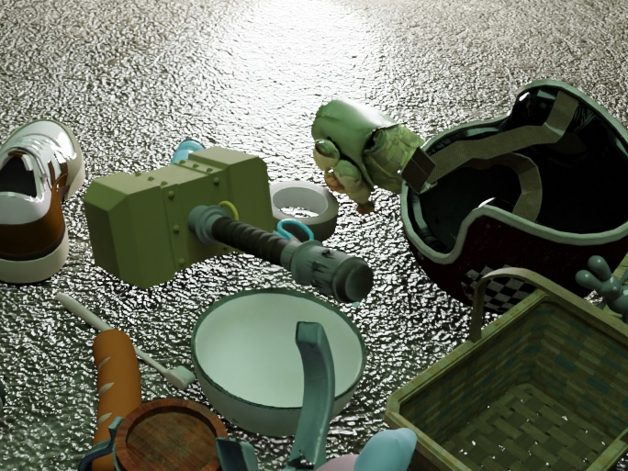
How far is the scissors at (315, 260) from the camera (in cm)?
91.3
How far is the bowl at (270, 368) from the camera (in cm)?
75.1
